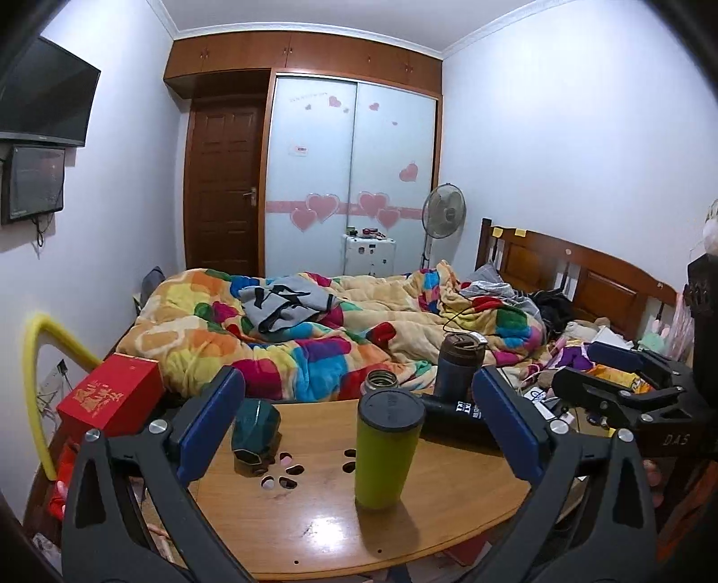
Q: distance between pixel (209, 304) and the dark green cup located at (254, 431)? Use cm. It's about 82 centimeters.
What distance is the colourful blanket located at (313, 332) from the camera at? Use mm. 852 millimeters or so.
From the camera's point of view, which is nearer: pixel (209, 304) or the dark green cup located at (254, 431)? The nearer one is the dark green cup located at (254, 431).
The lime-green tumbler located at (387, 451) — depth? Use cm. It's roughly 23 centimeters from the lens.
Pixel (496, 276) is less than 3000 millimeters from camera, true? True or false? True.
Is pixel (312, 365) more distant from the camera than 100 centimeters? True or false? False.
